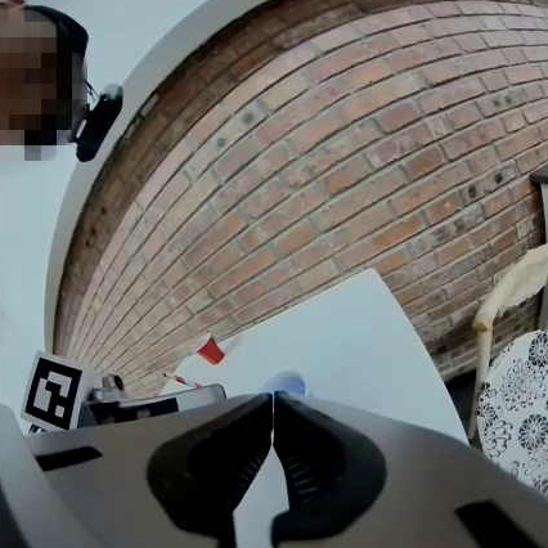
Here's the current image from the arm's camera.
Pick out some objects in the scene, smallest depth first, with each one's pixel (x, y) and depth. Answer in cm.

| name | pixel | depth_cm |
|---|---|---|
| blue cup | [291, 382] | 22.0 |
| red cup | [206, 346] | 53.3 |

